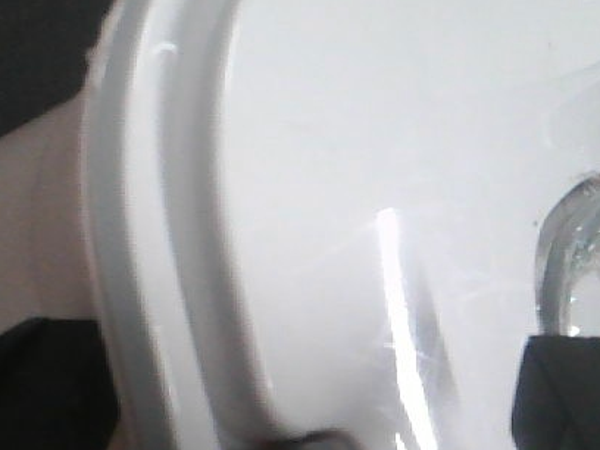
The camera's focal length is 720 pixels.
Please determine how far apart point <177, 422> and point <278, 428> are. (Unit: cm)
I get 1.4 centimetres.
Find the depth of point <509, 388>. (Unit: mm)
About 148 millimetres.
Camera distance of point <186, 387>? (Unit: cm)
9.5 centimetres from the camera.
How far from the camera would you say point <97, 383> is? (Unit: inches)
3.9 inches.
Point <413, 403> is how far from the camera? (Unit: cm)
That's 12.1 centimetres.
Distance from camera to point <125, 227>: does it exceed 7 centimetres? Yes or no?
yes
